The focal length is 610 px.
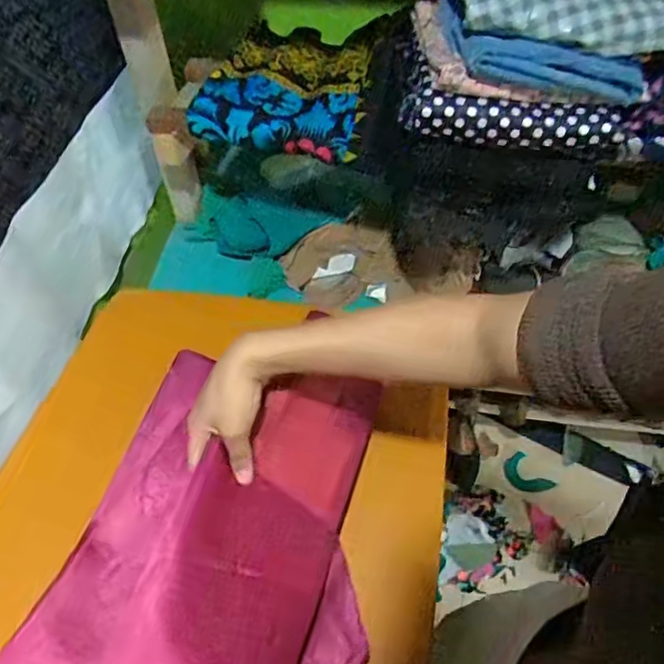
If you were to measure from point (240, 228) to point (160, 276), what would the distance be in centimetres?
16.7

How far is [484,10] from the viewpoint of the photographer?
0.60 meters

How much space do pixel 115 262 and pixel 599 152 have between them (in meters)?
0.75

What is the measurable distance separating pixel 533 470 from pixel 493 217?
2.476 feet

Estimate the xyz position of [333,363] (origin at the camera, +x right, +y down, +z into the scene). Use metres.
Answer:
(0.002, 0.025, 0.476)

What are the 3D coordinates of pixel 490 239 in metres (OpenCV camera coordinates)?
(0.230, -0.135, 0.880)

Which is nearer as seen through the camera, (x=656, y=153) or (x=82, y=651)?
(x=82, y=651)

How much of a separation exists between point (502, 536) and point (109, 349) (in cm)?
90.1

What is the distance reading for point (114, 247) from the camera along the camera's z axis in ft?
3.29

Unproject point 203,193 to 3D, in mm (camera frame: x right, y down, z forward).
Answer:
(-219, -236, 1035)

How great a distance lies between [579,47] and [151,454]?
0.60 meters

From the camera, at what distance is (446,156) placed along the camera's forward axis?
714 millimetres

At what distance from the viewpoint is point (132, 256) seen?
1.06m

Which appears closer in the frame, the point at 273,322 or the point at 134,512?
the point at 134,512

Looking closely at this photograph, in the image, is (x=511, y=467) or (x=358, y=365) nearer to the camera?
(x=358, y=365)

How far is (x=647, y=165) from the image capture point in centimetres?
73.5

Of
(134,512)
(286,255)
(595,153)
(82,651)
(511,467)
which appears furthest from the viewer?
(511,467)

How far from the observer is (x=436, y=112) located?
66.5 centimetres

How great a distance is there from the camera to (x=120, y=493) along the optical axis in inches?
23.96

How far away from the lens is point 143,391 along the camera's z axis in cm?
88.0

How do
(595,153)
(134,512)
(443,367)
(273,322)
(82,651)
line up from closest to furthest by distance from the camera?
(443,367) < (82,651) < (134,512) < (595,153) < (273,322)

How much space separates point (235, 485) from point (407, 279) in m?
0.55

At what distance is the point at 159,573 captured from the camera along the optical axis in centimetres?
44.8
